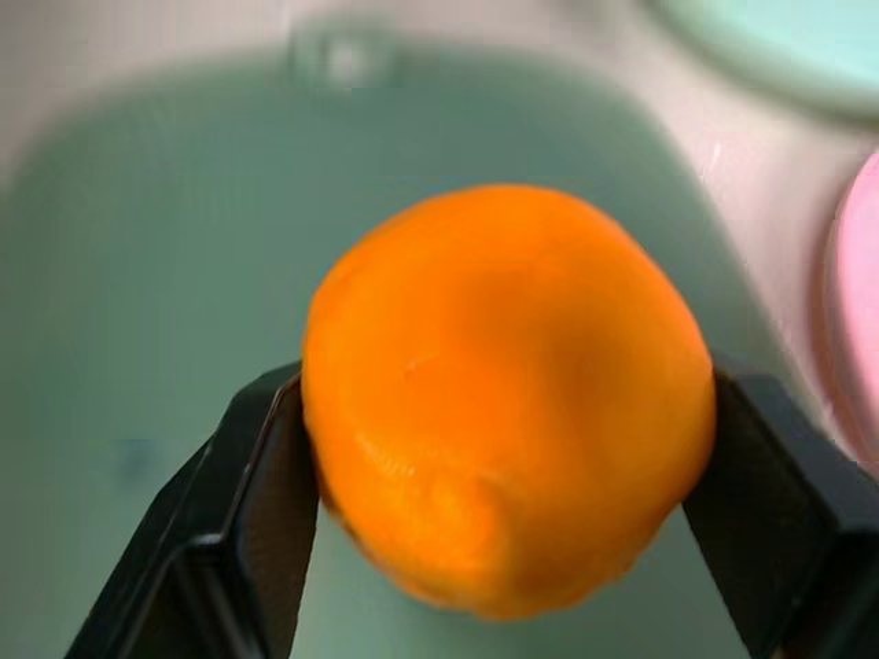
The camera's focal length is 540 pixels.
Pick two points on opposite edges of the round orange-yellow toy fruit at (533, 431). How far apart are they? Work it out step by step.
Actual size ≈ 5.7 cm
Edge pixels: (351, 250), (648, 546)
Apparent size = √((648 - 351)² + (546 - 250)²) = 419 px
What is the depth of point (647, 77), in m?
0.20
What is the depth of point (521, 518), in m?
0.06
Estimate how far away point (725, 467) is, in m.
0.07
